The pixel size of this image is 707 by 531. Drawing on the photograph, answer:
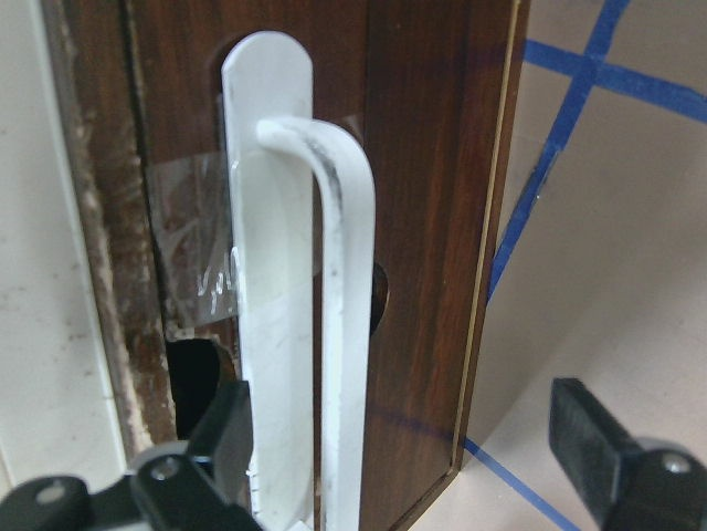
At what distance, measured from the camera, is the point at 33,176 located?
10.9cm

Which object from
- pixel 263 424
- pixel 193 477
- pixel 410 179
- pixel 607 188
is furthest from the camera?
pixel 607 188

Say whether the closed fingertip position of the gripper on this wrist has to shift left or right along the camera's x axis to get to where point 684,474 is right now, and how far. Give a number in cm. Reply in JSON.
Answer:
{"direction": "right", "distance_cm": 4.8}

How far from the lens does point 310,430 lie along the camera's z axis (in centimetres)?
19.2

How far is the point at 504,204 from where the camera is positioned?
27.1 cm

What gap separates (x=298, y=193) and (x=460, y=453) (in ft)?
0.816

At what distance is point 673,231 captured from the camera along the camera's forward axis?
0.733ft

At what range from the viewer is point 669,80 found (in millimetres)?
208

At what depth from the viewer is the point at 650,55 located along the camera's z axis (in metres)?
0.210

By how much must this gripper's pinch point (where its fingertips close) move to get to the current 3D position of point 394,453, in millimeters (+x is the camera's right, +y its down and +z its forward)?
(5, 59, 108)

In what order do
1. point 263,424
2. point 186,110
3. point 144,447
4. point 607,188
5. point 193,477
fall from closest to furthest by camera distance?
point 193,477 < point 186,110 < point 144,447 < point 263,424 < point 607,188

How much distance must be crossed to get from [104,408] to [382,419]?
5.50 inches

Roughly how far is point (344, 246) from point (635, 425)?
0.213 meters

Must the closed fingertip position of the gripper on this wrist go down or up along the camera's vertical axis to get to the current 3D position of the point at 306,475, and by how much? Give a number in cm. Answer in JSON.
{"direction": "down", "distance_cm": 4.2}

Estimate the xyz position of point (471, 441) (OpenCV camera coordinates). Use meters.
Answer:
(0.071, 0.116, 0.335)

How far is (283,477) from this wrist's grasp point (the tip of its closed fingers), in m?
0.062

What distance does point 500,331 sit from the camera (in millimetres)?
296

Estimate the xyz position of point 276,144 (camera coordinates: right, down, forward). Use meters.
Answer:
(-0.022, -0.030, 0.131)

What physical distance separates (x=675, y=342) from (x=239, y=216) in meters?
0.207

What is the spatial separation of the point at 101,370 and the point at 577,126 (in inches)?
8.49

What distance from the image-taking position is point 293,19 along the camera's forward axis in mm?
138

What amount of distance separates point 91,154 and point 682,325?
0.241 meters

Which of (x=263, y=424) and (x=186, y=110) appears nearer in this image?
(x=186, y=110)

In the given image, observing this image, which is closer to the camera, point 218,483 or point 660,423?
point 218,483

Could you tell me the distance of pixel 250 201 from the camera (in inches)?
5.46

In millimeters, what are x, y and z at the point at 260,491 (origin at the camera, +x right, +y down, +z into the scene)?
(-35, 79, 179)

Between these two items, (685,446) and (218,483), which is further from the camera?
(685,446)
